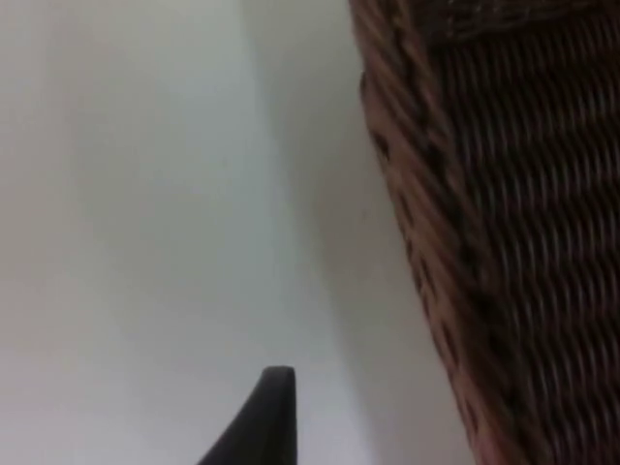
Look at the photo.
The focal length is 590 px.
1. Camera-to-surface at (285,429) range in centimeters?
13.4cm.
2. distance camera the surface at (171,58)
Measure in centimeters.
21.8cm.
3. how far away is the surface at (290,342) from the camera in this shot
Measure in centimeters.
21.3cm.
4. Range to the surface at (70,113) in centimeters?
20.6cm.
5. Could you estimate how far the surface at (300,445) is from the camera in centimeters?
20.8cm.
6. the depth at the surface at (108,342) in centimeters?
19.7cm.
